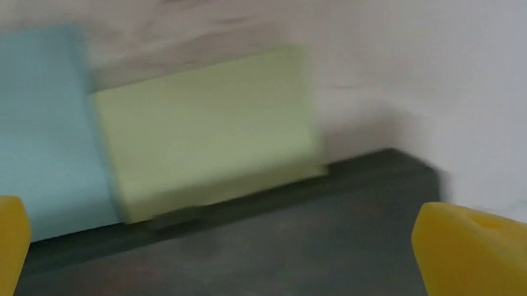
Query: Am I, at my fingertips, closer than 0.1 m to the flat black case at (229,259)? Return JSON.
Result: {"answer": true}
